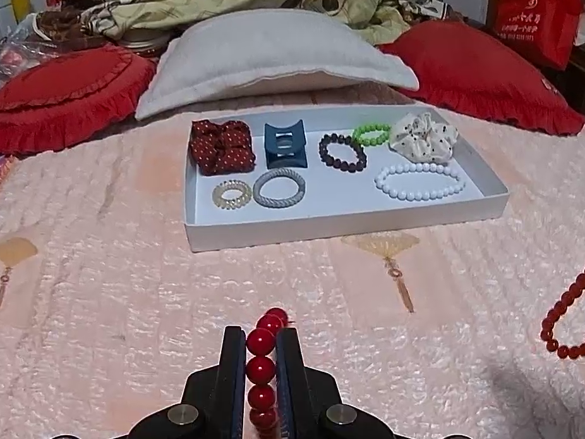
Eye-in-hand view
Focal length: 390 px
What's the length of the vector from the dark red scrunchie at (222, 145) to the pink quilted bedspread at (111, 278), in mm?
205 millimetres
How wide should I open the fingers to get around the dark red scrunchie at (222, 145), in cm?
7.2 centimetres
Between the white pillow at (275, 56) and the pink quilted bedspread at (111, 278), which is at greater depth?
the white pillow
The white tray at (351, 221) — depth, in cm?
34.7 centimetres
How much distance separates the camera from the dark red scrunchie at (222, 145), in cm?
44.7 centimetres
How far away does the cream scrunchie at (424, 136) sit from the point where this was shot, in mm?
441 millimetres
